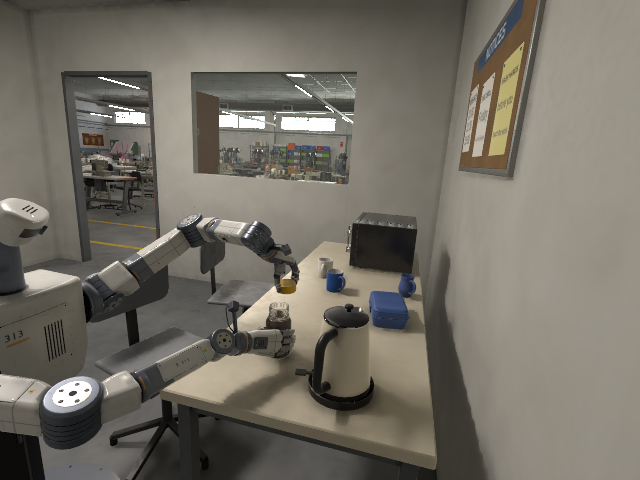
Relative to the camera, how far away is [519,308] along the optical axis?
77.1 cm

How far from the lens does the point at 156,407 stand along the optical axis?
1843 mm

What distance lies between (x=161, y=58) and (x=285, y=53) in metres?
1.271

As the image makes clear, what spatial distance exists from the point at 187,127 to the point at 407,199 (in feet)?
7.382

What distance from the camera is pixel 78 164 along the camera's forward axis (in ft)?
12.593

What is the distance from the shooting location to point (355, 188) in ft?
10.033

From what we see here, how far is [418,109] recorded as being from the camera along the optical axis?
2789 mm

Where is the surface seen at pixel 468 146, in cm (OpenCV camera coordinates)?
(71.1, -44.8, 161.7)

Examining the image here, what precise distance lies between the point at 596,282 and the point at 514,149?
541 millimetres

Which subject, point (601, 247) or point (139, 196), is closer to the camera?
point (601, 247)

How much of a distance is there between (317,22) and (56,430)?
3.154 metres

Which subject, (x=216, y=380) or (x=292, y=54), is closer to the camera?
(x=216, y=380)

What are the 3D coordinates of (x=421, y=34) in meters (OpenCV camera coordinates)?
(0.802, -1.625, 2.669)

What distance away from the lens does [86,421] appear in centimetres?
61.5

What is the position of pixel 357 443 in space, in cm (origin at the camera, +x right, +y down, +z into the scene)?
(8.5, 46.2, 76.7)

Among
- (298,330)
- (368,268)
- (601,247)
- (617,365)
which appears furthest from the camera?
(368,268)

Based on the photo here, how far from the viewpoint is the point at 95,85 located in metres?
19.968

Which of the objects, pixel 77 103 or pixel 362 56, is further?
pixel 77 103

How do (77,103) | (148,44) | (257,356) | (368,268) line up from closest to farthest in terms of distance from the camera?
(257,356) → (368,268) → (148,44) → (77,103)

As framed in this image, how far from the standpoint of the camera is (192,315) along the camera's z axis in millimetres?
2898

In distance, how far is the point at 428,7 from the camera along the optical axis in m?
2.619

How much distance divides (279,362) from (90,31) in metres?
4.057

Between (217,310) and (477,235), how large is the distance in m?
2.390
